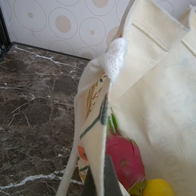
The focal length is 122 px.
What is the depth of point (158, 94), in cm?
23.8
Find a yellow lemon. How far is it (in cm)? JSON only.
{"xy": [158, 190], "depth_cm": 22.1}
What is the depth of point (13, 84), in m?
0.358
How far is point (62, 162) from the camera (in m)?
0.279
